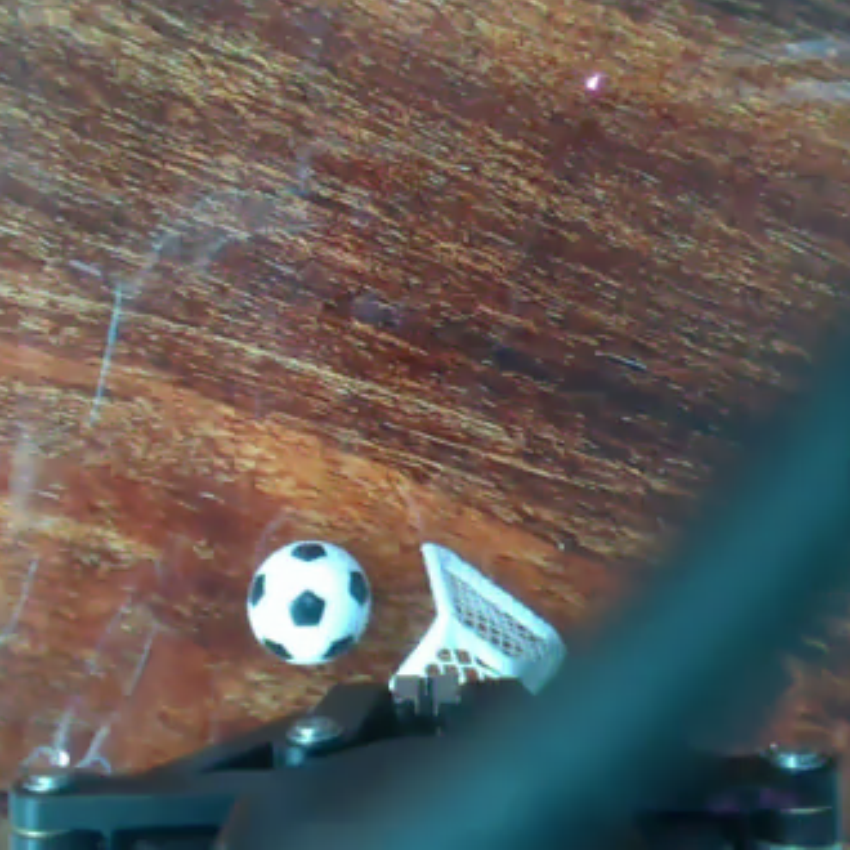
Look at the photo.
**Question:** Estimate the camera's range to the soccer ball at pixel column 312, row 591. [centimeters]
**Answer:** The soccer ball at pixel column 312, row 591 lies at roughly 33.1 cm from the camera.

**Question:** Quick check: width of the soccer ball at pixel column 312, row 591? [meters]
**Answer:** The soccer ball at pixel column 312, row 591 has a width of 0.035 m.

